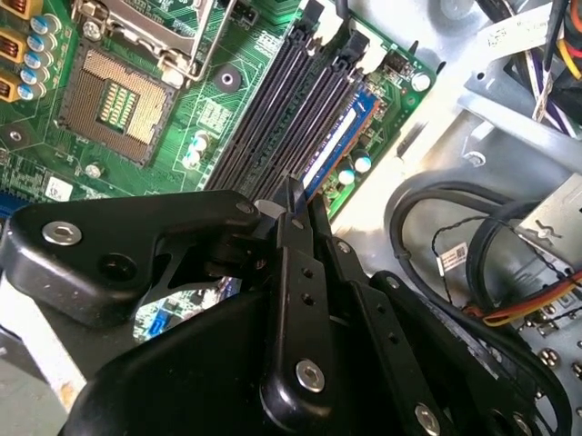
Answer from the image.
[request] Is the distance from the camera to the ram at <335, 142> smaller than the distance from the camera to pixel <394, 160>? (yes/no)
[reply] yes
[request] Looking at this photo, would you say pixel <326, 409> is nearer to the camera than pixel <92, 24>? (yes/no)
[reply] yes
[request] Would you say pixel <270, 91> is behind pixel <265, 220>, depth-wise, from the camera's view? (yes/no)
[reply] yes
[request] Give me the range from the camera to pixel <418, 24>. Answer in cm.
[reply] 15.7 cm
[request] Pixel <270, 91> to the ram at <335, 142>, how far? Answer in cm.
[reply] 3.7 cm
